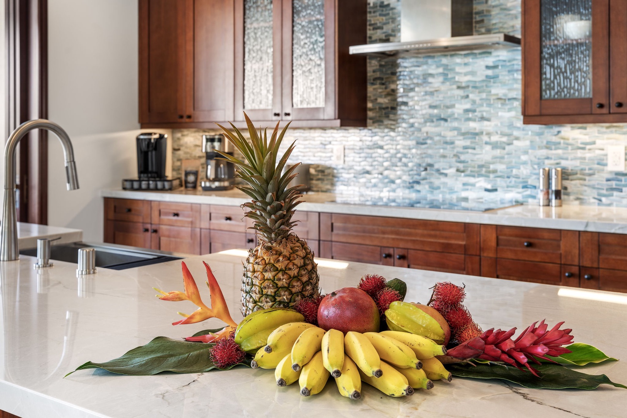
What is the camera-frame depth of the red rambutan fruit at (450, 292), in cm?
98.7
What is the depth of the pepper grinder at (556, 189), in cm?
321.7
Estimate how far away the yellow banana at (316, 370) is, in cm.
86.6
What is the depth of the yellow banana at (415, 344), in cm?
87.8
